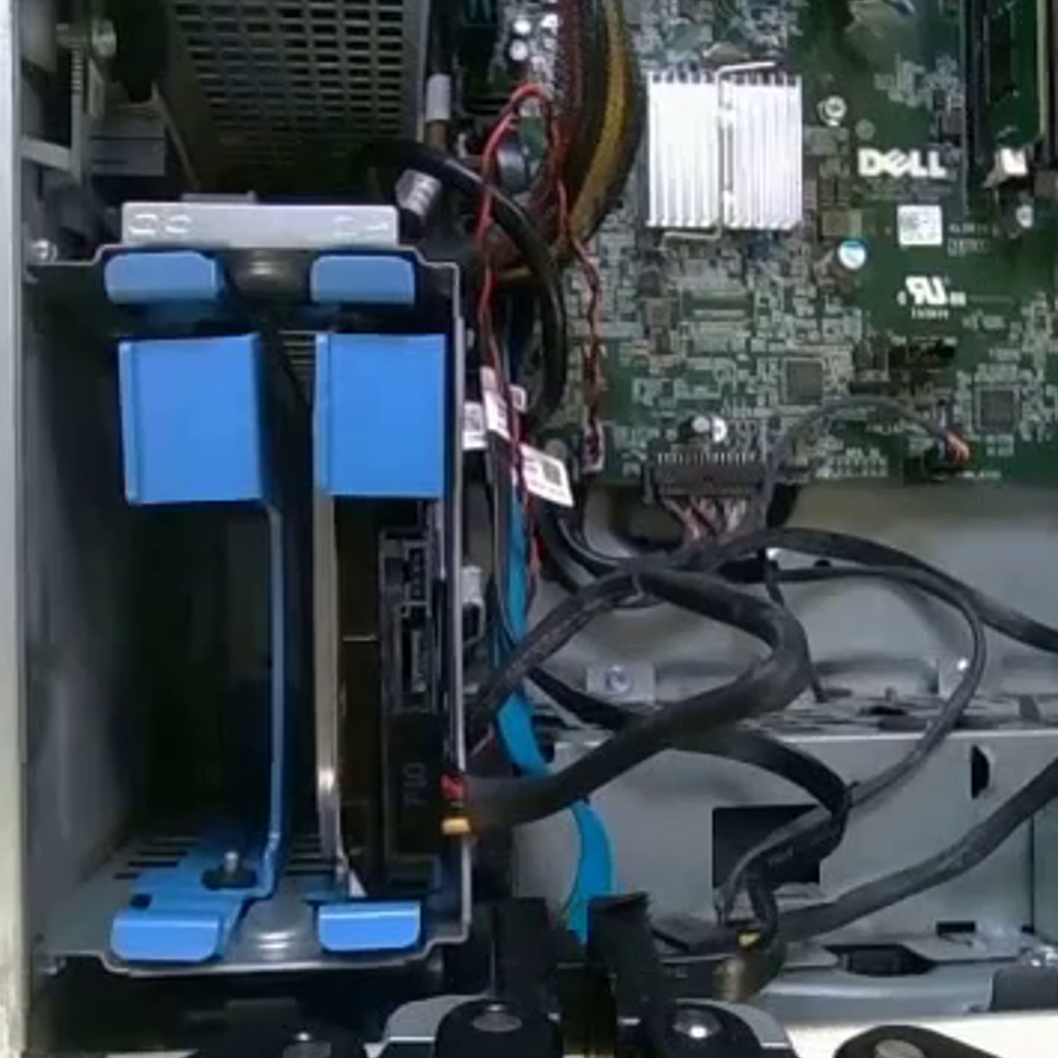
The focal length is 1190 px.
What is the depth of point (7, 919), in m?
0.176
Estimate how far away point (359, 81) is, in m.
0.258
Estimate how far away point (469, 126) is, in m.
0.321
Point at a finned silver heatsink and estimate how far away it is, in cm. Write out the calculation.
Location: (722, 126)
Edge pixels: (725, 73), (725, 227)
Size in pixels = 227 - 73 = 154 px
Real size ≈ 4.4 cm
Depth = focal length · real size / size in pixels = 1190 · 4.4 / 154 = 34.0 cm
